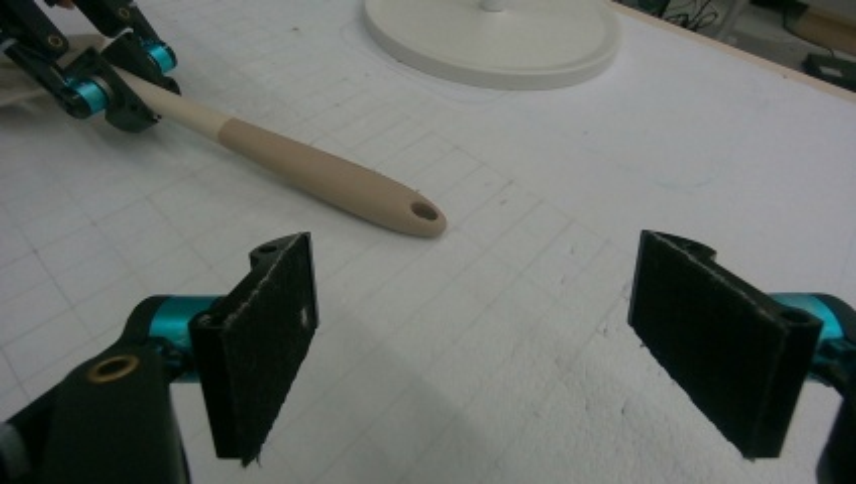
Q: How long is the handle located at (352, 186) physically?
A: 16.7 centimetres.
Q: Guess how far the handle located at (352, 186) is from the lens.
A: 20.0 centimetres.
Q: The handle located at (352, 186): how wide?
A: 1.7 centimetres.
